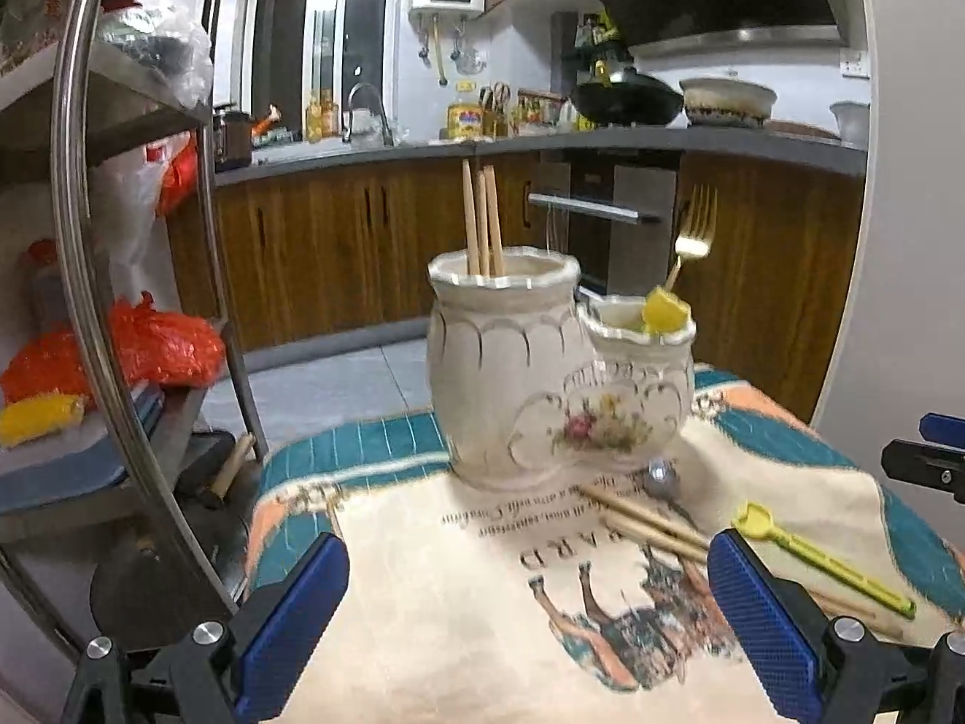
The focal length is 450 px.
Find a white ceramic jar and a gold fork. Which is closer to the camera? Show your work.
White ceramic jar: at (507, 339), depth ~ 22.1 cm
Gold fork: at (694, 244), depth ~ 29.8 cm
Comparison: 22.1 < 29.8
Answer: white ceramic jar
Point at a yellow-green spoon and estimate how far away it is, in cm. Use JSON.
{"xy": [754, 520], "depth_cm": 24.4}
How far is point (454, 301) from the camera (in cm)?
22.1
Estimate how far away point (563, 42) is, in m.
1.512
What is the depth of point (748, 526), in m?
0.241
